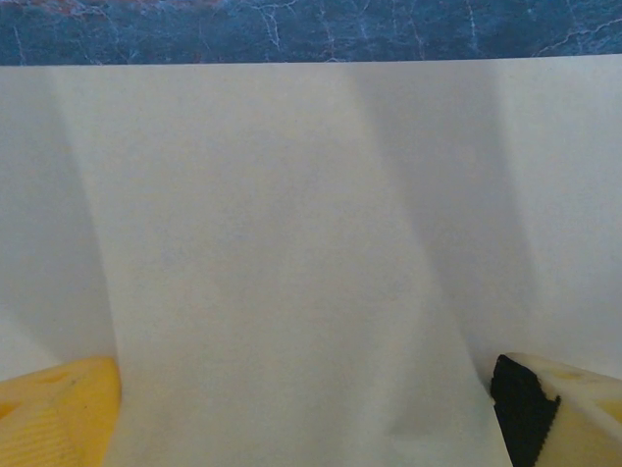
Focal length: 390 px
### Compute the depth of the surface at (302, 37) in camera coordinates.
Around 11 centimetres.

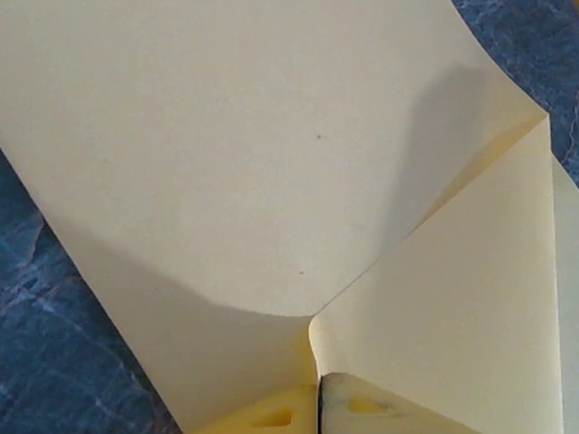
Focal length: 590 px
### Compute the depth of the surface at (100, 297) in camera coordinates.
Around 9 centimetres.

